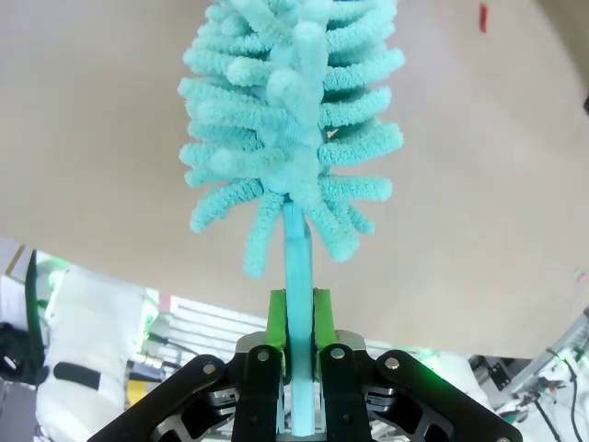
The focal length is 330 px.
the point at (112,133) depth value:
0.213 m.
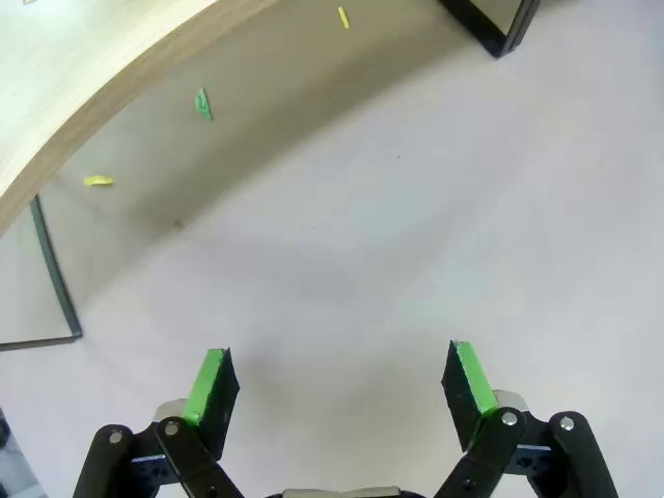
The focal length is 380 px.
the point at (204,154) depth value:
0.258 m.
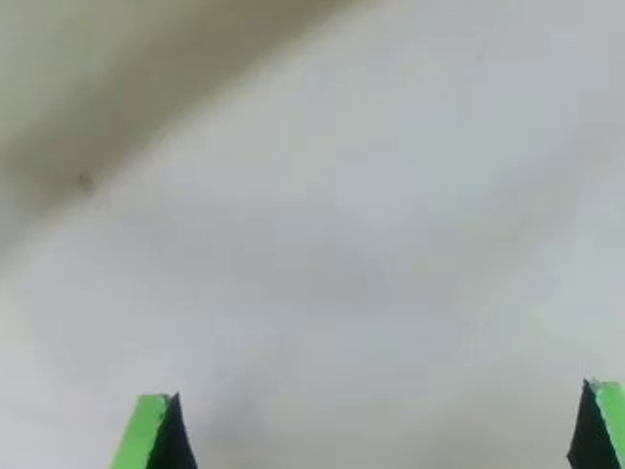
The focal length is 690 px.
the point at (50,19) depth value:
0.280 m.
